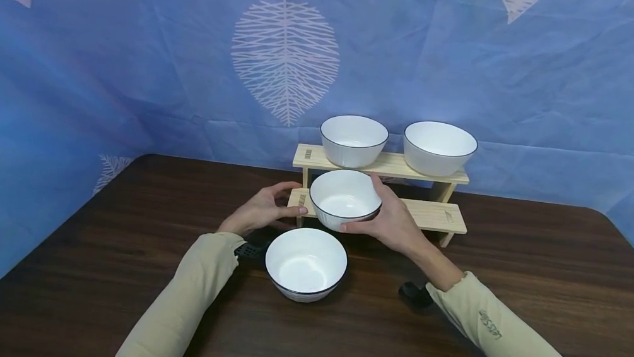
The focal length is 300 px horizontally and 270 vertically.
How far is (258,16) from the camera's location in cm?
40.7

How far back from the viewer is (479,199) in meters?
0.70

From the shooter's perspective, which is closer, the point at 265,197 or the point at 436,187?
the point at 265,197

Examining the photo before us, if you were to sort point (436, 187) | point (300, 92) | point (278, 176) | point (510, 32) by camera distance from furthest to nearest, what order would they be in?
point (278, 176)
point (436, 187)
point (300, 92)
point (510, 32)

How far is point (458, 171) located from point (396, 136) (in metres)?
0.13

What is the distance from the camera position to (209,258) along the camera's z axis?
385 millimetres

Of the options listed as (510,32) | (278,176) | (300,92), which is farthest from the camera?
(278,176)

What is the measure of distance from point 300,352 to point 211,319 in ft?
0.44

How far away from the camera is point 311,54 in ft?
1.48

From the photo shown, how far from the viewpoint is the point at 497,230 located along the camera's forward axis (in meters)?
0.61

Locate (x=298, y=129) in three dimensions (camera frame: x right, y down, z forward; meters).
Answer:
(-0.035, -0.103, 0.566)

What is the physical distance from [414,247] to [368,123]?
229 mm

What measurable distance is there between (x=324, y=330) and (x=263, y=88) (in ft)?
1.35

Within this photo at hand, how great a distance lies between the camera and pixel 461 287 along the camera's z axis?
346mm

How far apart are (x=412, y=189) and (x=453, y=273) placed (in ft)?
0.96

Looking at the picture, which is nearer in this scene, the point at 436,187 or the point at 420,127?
the point at 420,127

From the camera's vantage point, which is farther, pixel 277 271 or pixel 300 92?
pixel 300 92

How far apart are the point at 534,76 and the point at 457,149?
154 millimetres

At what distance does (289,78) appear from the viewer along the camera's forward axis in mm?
483

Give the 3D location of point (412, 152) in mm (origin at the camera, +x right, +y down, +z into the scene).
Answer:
(154, -47, 482)

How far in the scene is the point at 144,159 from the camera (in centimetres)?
67.1

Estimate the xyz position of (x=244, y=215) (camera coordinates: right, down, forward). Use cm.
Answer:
(-10.6, 6.0, 44.3)

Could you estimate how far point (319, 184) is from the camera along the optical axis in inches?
18.53
